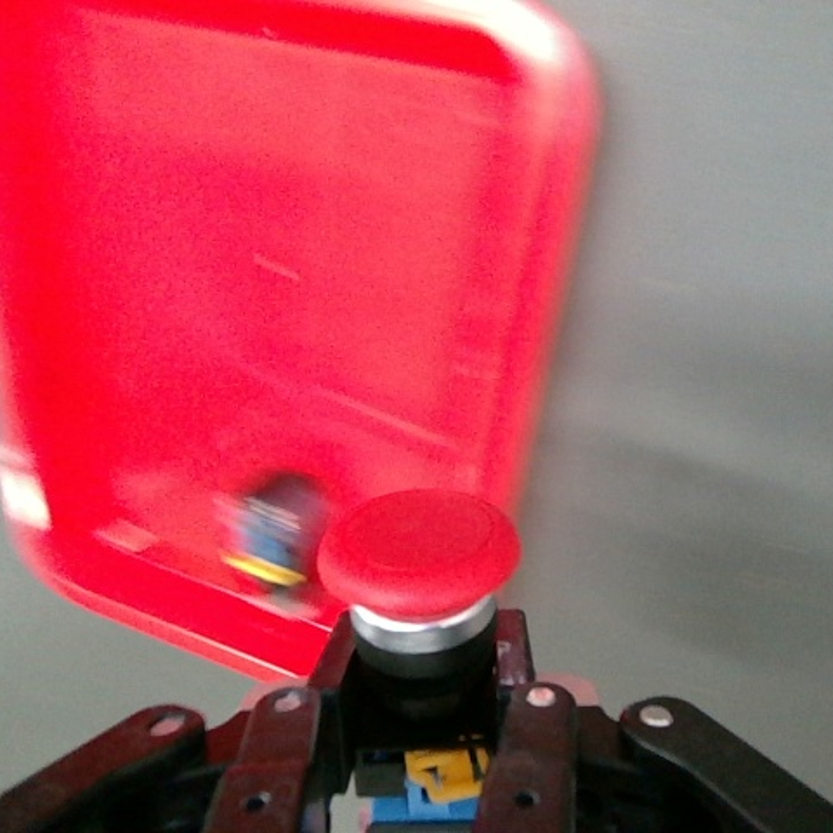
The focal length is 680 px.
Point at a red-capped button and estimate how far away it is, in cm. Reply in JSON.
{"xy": [422, 554], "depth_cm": 12.4}
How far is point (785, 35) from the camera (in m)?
0.213
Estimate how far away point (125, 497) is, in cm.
38.6
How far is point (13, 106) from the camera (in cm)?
29.2
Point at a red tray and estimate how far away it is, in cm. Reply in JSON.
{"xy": [271, 226], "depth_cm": 29.2}
